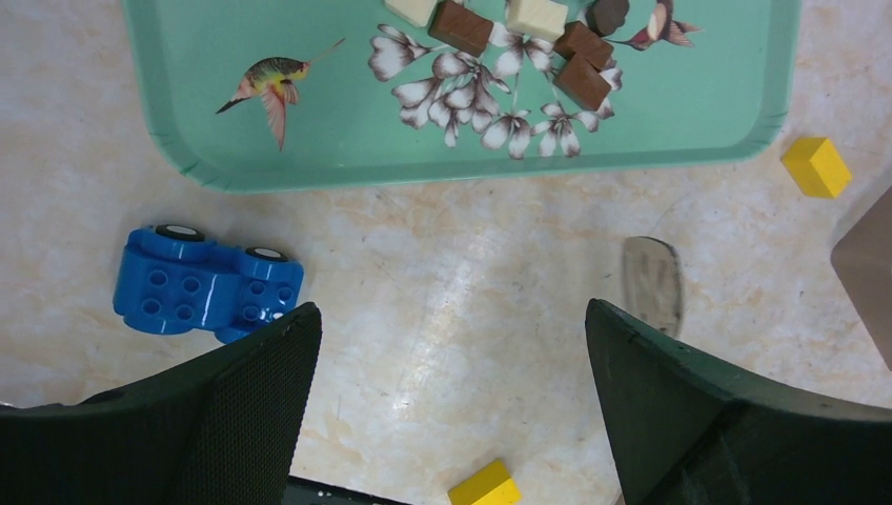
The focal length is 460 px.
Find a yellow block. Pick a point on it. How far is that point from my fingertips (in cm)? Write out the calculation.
Where the fingertips would meet: at (453, 311), depth ≈ 14.9 cm
Yellow block: at (812, 162), depth ≈ 36.7 cm
Forward = object depth − fingertip depth = 36.7 − 14.9 = 21.8 cm
Right of the fingertips ≈ 29.4 cm
Down from the fingertips ≈ -9.3 cm
Distance = √(forward² + right² + down²) = √(21.8² + 29.4² + (-9.3)²) = 37.8 cm
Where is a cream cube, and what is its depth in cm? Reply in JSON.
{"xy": [540, 20], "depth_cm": 28.3}
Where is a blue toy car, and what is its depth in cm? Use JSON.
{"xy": [202, 284], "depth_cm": 24.5}
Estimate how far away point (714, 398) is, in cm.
7.5
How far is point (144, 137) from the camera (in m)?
0.255
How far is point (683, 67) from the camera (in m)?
0.338
